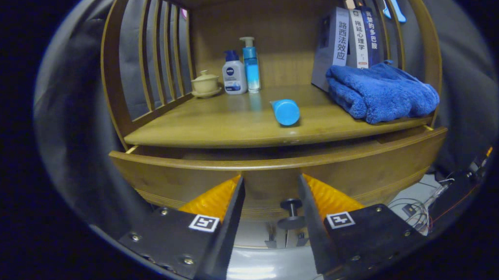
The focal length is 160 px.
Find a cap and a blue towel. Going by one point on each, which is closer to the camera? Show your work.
Cap: pixel (286, 109), depth: about 19.6 cm
Blue towel: pixel (377, 92), depth: about 17.1 cm
Compare the depths: 17.1 < 19.6
Closer: blue towel
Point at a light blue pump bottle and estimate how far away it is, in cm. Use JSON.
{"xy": [251, 64], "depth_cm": 41.1}
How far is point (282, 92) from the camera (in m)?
0.414
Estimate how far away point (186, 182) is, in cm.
13.6
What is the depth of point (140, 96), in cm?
45.3
